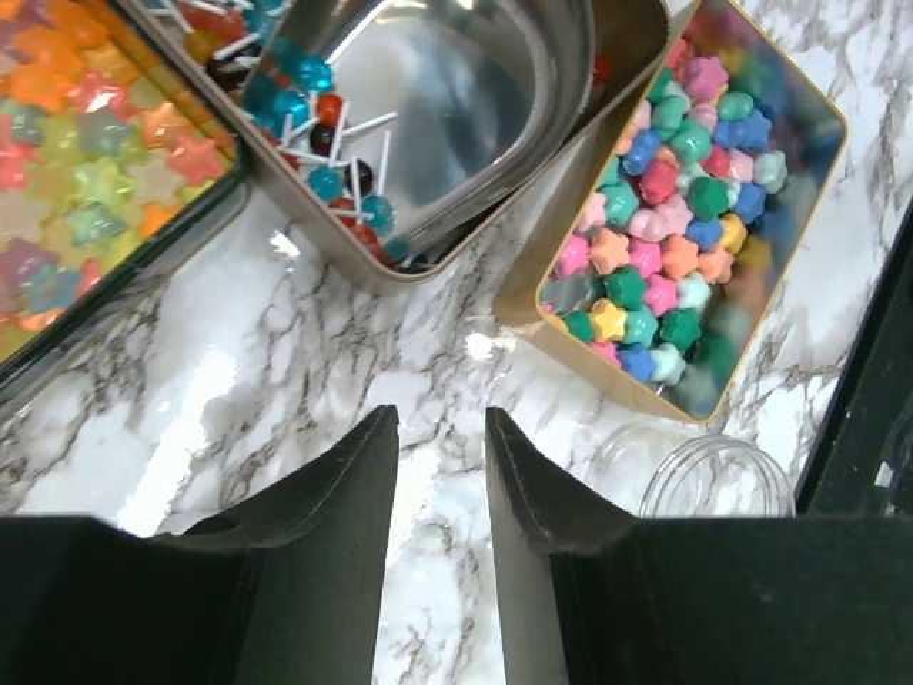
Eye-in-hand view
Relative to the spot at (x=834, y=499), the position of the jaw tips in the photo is higher.
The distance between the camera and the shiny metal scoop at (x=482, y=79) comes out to 27cm.
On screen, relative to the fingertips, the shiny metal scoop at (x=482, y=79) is higher.
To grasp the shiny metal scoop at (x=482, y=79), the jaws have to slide right.
